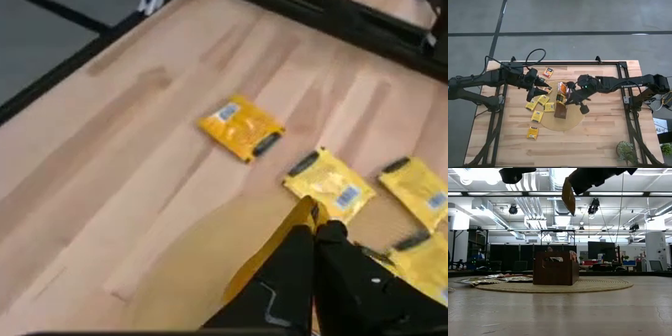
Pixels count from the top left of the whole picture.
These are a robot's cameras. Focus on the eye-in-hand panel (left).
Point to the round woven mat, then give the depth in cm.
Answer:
(198, 262), 34.0 cm

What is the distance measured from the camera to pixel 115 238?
0.352 metres

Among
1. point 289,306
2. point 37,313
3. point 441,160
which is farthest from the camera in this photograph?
point 441,160

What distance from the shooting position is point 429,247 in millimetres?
344

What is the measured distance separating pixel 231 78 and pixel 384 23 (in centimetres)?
23.7

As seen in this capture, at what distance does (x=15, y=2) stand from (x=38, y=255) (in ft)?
6.633

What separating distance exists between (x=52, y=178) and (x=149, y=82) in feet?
0.502

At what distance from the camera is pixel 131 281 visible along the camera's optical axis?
330 millimetres

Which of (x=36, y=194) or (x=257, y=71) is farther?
(x=257, y=71)

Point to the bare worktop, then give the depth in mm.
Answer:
(73, 169), 394 mm

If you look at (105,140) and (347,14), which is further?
(347,14)

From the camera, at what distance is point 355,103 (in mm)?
464

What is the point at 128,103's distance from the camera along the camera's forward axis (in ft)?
1.474

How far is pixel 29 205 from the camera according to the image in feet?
1.214

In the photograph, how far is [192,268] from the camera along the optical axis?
33.6cm

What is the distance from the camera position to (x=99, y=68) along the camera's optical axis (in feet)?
1.575

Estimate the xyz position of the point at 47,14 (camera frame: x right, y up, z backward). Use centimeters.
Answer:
(-79.2, 69.8, -196.6)

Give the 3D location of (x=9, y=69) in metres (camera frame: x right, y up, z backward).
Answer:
(-0.839, 0.387, -1.724)
